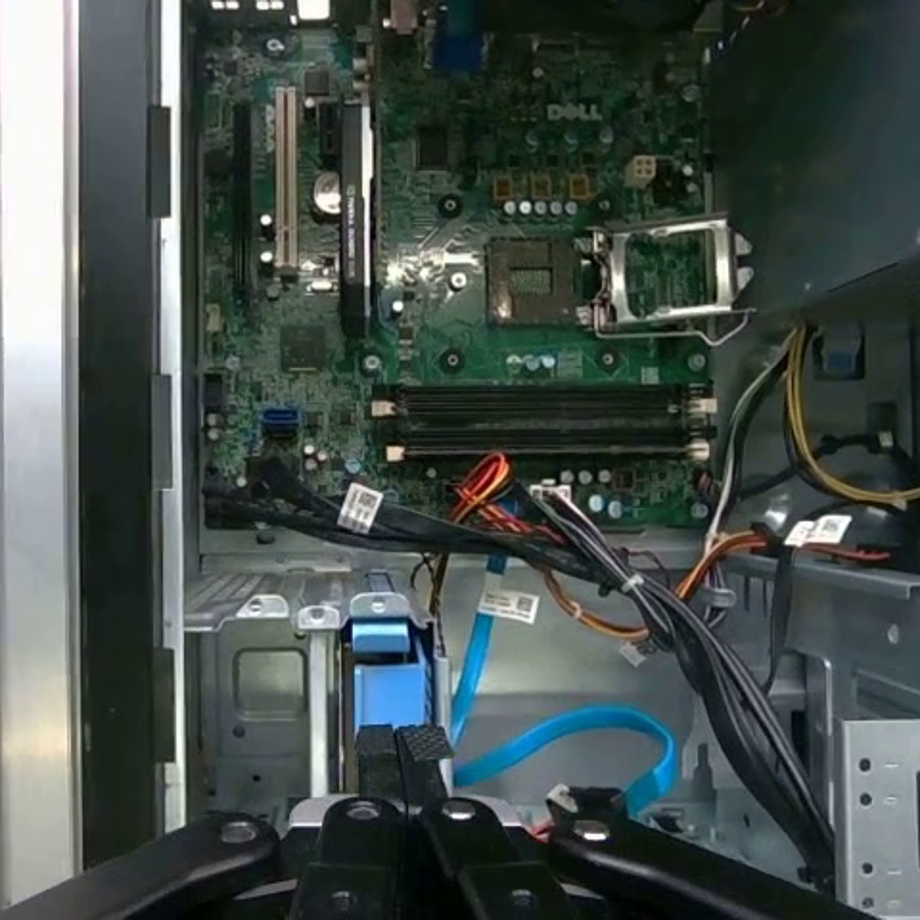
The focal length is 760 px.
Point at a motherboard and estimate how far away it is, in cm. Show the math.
Location: (405, 186)
Opposite edges: (454, 480), (457, 45)
Size in pixels = √((457 − 454)² + (480 − 45)²) = 435 px
Real size ≈ 20.9 cm
Depth = focal length × real size ÷ size in pixels = 760 × 20.9 ÷ 435 = 36.5 cm
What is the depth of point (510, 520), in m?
0.313
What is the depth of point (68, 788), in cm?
38.2
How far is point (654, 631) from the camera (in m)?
0.302
